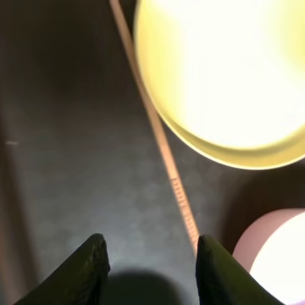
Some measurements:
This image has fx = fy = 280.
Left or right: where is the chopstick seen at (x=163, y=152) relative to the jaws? right
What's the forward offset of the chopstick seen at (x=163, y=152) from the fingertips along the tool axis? about 0.120 meters
